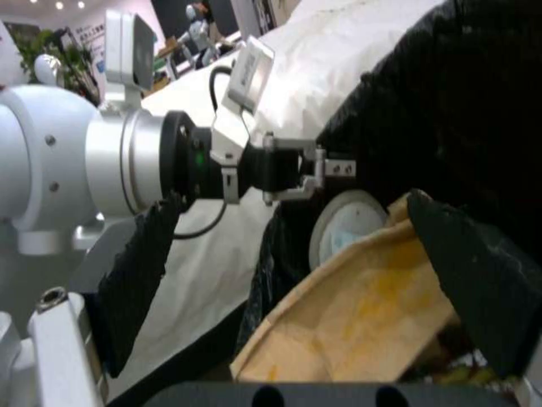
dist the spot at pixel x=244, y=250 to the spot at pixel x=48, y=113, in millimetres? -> 333 millimetres
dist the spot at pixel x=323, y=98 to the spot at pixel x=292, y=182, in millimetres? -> 294 millimetres
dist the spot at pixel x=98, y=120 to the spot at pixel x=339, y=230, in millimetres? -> 221 millimetres
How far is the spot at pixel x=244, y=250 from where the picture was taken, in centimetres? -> 50.3 centimetres
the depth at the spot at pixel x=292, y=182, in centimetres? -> 24.9 centimetres
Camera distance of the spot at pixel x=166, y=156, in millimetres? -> 236 millimetres
